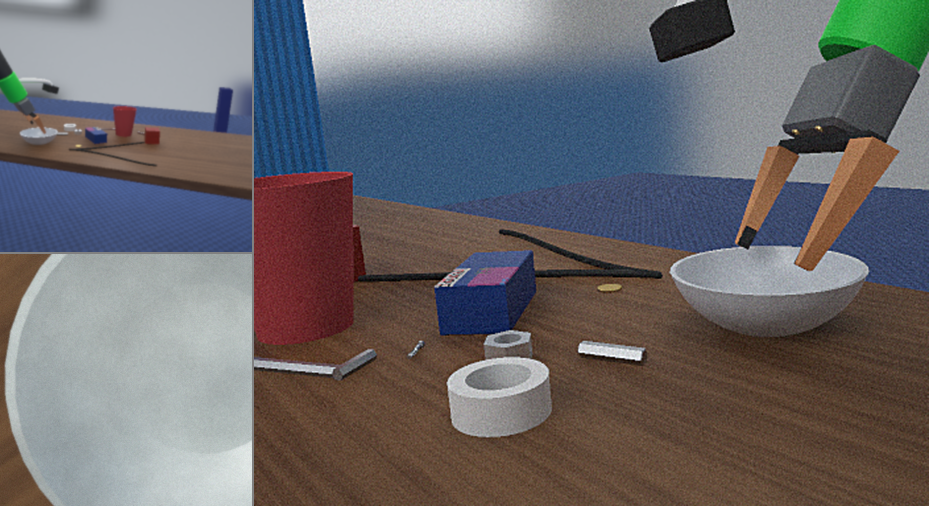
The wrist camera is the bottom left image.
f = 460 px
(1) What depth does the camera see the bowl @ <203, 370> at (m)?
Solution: approximately 0.165 m
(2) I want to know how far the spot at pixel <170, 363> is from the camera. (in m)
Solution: approximately 0.166 m
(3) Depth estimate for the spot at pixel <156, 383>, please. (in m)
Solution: approximately 0.169 m
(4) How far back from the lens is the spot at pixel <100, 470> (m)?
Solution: approximately 0.165 m
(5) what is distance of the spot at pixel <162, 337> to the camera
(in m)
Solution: approximately 0.164 m
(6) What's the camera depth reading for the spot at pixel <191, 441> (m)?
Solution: approximately 0.172 m
